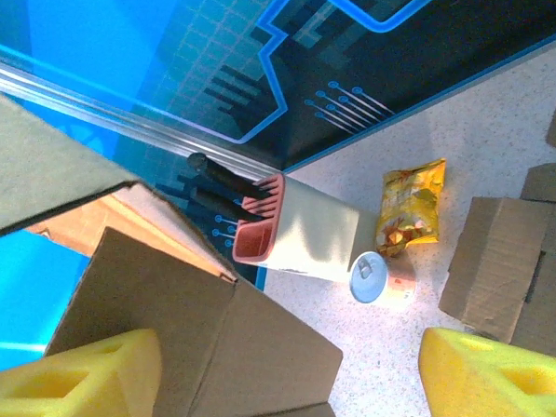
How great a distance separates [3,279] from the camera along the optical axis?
69.5cm

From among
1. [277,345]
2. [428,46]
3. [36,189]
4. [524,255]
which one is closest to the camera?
[36,189]

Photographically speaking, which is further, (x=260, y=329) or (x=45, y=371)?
(x=260, y=329)

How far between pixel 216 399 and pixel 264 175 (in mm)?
894

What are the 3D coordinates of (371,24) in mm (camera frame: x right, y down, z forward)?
(128, -253, 497)

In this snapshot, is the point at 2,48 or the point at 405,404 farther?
the point at 2,48

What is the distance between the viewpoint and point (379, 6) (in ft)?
1.536

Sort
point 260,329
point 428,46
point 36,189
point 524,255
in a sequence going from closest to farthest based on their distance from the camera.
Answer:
point 36,189, point 260,329, point 524,255, point 428,46

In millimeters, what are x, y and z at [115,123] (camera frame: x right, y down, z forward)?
(-369, -194, 834)

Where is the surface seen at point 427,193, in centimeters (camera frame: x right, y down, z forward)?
(20.9, -2.2, 50.6)

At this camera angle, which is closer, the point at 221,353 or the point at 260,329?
the point at 221,353

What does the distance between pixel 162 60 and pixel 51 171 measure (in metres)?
0.644

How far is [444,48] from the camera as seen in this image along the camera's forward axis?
51.4 cm

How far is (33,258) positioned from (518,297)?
820mm

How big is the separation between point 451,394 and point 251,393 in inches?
3.80

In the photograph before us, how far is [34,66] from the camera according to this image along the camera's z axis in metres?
0.725

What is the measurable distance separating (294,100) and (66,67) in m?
0.450

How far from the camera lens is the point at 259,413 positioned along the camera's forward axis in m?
0.166

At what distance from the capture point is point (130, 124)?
85.0cm

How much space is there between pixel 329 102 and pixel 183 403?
64.1 cm

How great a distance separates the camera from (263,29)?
54.1 centimetres

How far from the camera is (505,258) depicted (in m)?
0.404

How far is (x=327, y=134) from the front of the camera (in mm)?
793
